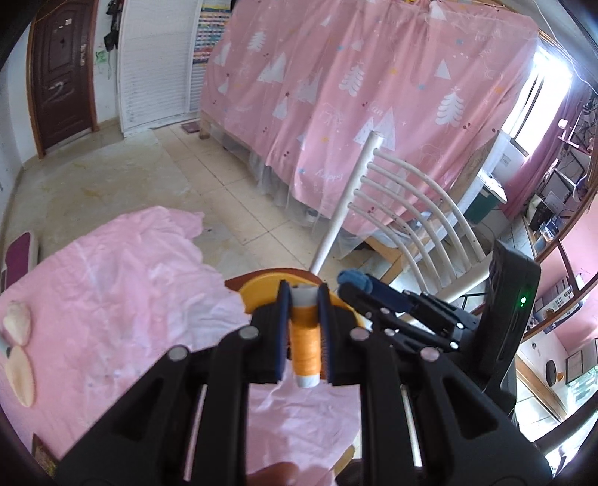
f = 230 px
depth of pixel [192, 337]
Approx. 0.183 m
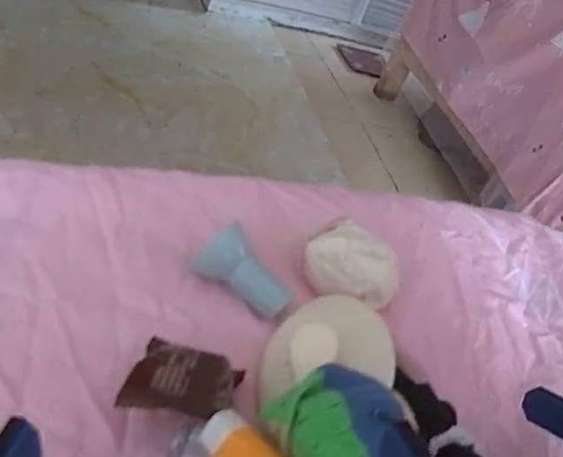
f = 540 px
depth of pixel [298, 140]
Approx. 1.816 m
